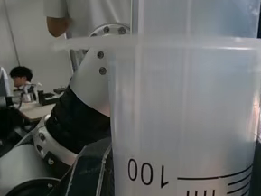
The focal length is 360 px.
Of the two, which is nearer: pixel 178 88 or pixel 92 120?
pixel 178 88

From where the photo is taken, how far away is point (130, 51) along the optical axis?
0.073m

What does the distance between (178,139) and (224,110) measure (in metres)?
0.011

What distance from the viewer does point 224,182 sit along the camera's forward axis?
7.4 centimetres

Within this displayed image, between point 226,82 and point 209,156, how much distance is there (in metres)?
0.015

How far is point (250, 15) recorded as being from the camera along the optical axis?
75mm

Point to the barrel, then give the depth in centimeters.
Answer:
[185,187], 7.3 centimeters

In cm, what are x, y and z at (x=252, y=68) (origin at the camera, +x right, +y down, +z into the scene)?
(2.4, -0.6, 7.1)

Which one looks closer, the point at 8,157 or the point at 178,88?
the point at 178,88

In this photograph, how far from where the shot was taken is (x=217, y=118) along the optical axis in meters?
0.070

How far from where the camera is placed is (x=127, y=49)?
7.3cm

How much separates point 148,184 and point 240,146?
2.1cm

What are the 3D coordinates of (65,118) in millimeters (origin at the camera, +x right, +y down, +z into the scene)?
(-49, 16, 274)

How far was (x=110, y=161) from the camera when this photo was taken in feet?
0.276

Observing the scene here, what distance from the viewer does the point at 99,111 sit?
26.5 centimetres

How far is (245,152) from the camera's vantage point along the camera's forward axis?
7.4 centimetres

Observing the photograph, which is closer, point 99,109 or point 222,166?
point 222,166
